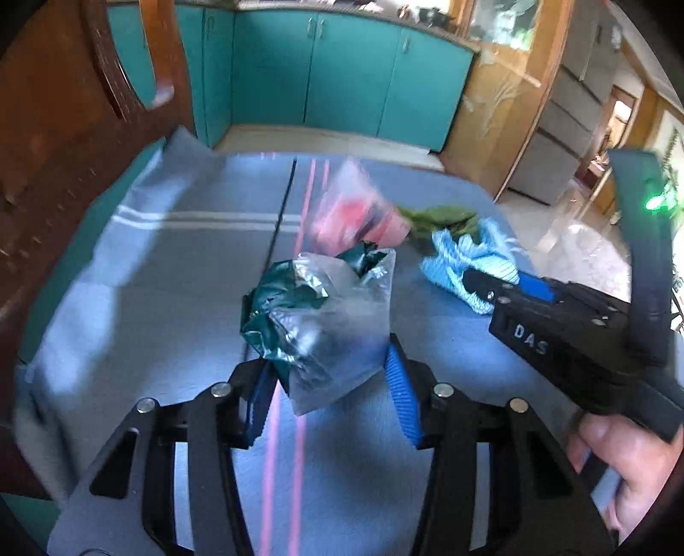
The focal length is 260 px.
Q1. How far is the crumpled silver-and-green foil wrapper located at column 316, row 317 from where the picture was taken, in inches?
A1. 3.6 in or so.

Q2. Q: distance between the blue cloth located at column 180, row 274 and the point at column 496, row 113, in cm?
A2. Just about 133.3 cm.

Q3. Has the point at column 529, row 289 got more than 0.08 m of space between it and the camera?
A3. Yes.

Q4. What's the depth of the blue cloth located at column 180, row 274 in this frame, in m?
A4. 0.168 m.

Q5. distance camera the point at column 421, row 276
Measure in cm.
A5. That's 19.1 cm.

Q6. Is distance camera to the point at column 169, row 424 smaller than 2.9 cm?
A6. No.

